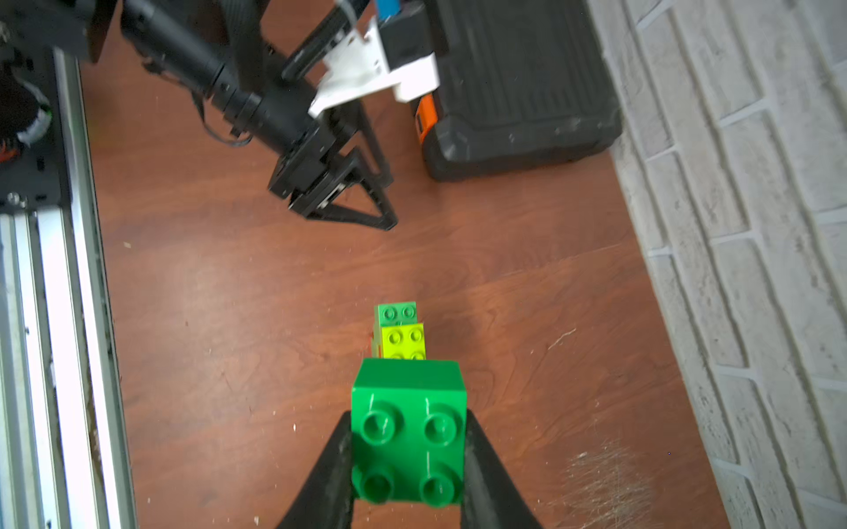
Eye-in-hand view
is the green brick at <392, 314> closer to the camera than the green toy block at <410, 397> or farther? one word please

Farther.

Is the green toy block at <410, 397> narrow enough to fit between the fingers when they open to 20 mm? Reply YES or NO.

NO.

